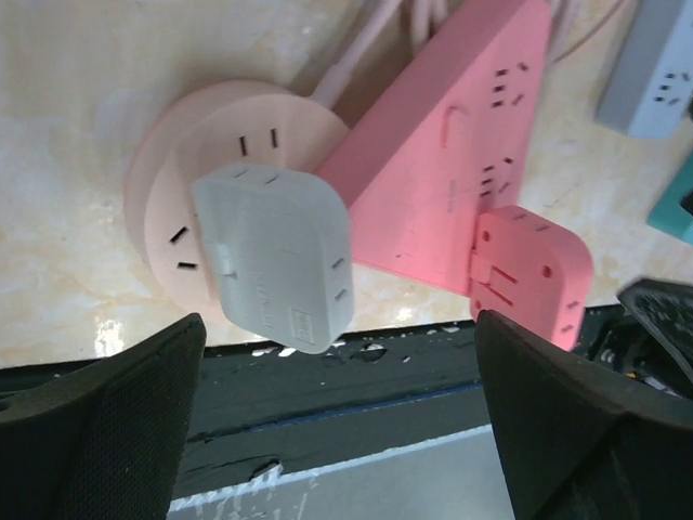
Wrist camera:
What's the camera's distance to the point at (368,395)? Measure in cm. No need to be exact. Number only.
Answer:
33
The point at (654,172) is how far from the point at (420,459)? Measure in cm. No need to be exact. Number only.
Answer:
30
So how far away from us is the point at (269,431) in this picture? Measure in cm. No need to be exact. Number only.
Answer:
30
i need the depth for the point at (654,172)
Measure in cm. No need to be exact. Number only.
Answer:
35
